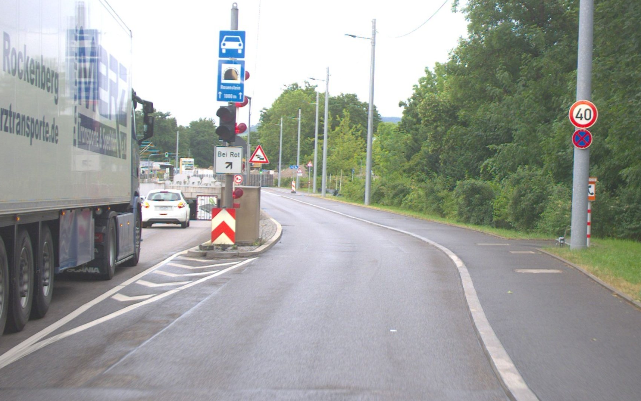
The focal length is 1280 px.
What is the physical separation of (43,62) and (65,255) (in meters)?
2.93

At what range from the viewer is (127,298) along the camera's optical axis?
1653 cm

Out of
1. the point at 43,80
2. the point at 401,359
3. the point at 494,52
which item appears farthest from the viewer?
the point at 494,52

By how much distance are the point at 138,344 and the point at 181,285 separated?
676 centimetres

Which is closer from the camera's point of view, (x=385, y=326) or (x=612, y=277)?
(x=385, y=326)

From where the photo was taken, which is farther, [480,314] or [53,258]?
[480,314]

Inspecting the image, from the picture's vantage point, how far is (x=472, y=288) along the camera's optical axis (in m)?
18.6

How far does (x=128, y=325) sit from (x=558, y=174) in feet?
109

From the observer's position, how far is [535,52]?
56.1 meters

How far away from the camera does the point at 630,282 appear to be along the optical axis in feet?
62.9

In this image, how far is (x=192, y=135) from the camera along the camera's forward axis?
27042mm

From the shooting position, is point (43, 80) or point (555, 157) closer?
point (43, 80)

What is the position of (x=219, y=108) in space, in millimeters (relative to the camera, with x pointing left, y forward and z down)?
(2125, 26994, -1922)

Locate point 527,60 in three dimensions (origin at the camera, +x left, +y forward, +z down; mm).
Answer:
(-9031, 55843, -6068)

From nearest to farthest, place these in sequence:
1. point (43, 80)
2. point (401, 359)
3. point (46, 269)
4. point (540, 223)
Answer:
point (401, 359) → point (43, 80) → point (46, 269) → point (540, 223)

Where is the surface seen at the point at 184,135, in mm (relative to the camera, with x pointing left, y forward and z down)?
(2903, 27242, -1373)

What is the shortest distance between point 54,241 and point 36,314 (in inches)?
46.3

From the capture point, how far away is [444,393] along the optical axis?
9427 millimetres

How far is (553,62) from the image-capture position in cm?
4884

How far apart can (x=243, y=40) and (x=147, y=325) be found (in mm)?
14371

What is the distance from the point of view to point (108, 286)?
1871cm

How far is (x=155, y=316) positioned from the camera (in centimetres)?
1438

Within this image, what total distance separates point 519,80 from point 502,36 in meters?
7.92
